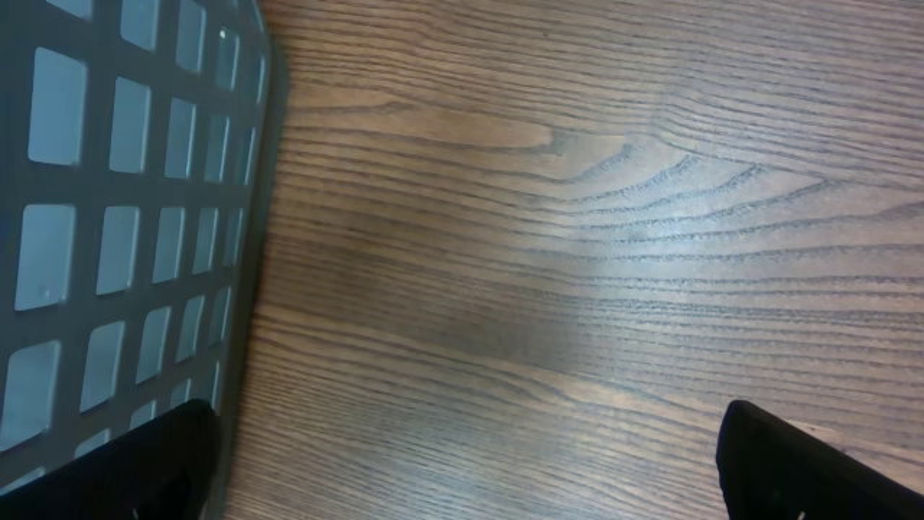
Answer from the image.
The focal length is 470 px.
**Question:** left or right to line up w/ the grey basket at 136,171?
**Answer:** Left, judging by the image.

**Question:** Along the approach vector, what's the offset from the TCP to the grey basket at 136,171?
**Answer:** 6.9 cm or so.

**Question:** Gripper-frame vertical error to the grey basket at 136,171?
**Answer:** Move the gripper 3.4 cm up.

